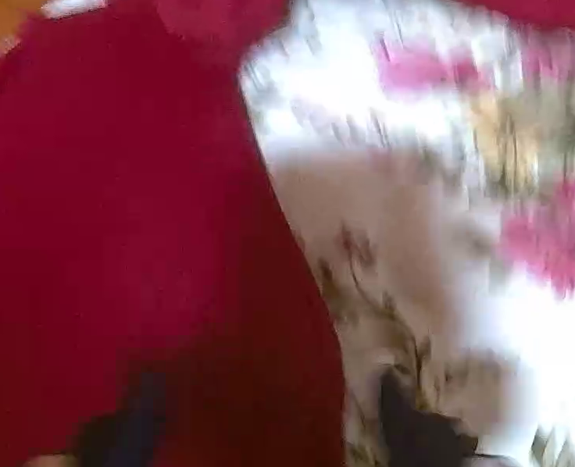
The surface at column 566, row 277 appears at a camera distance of 17.9 cm.
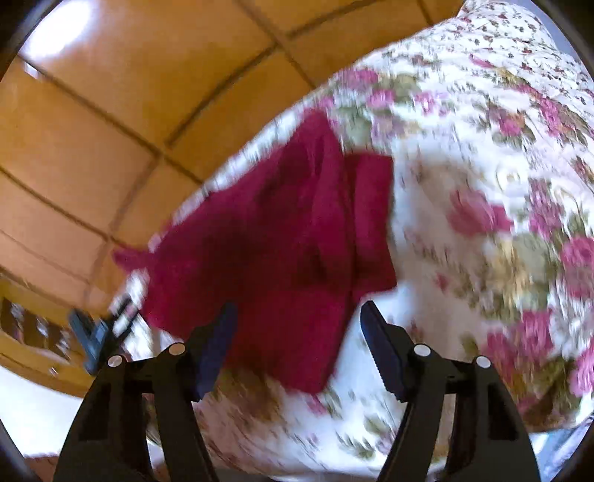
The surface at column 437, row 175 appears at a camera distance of 19.7 cm.
